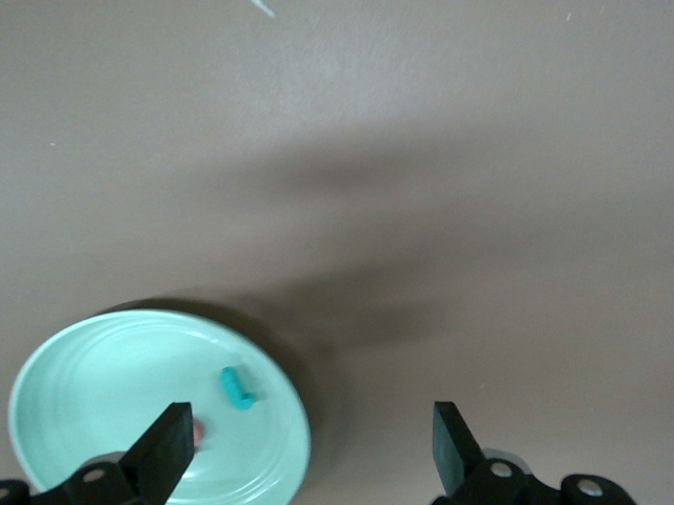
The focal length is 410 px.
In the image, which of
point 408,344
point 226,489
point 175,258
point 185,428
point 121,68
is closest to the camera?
point 185,428

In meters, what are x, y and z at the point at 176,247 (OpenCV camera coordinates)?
(-0.104, -0.006, 0.259)

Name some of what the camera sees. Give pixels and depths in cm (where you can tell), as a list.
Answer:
- green plate (85, 368): 27.7 cm
- pinkish letter (197, 431)

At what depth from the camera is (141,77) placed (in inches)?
9.00

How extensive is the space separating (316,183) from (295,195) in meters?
0.015

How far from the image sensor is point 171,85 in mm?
230

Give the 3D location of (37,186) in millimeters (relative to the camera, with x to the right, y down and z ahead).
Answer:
(-184, -43, 246)

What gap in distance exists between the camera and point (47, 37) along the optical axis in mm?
222

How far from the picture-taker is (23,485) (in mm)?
99

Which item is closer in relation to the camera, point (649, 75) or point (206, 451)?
point (649, 75)

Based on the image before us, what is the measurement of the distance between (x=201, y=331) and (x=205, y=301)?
0.020 meters

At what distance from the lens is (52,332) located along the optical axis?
276mm

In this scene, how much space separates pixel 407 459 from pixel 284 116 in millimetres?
263

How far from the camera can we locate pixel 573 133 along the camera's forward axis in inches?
9.51

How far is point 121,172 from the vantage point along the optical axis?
0.244 m

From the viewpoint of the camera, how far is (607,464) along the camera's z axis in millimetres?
317

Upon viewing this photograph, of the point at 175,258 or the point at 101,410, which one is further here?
the point at 101,410

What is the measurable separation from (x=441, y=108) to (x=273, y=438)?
0.815 feet
